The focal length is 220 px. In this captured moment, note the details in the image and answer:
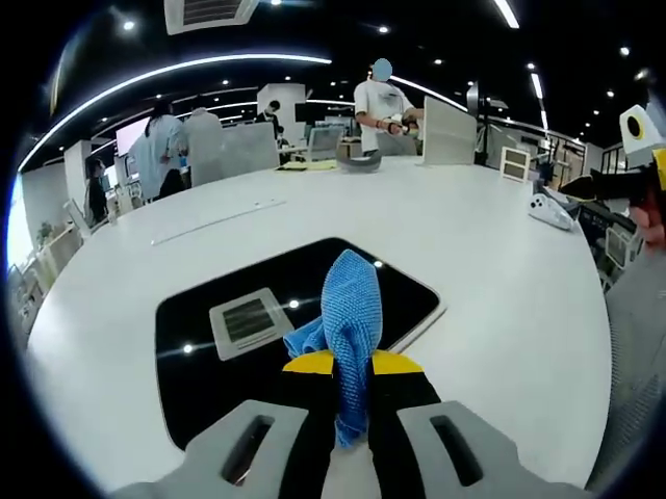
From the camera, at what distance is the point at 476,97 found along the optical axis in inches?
49.46

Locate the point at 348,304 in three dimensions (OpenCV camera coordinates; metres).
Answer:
(0.001, 0.027, 0.116)

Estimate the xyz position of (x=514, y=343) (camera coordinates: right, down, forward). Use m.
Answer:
(0.136, 0.072, 0.127)

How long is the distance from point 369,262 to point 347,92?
6.822 meters

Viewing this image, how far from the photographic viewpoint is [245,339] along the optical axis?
13.9 centimetres

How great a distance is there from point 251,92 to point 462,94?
20.023 ft

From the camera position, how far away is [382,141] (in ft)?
4.650

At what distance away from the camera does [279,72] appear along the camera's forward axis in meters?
3.911

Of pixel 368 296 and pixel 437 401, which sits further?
pixel 368 296

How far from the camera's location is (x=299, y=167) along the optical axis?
2.734 ft

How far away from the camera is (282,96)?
4.779 m

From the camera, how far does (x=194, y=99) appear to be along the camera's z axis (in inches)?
145.03

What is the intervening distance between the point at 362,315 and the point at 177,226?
45.2 centimetres

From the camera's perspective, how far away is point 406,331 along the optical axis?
0.484ft

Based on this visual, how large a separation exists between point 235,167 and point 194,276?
91.3cm

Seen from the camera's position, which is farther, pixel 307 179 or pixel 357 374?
pixel 307 179

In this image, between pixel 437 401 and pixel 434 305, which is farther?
pixel 434 305

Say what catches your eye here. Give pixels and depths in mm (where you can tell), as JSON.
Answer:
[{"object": "blue cloth", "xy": [347, 313], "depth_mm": 109}, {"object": "mirror", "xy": [207, 358]}]
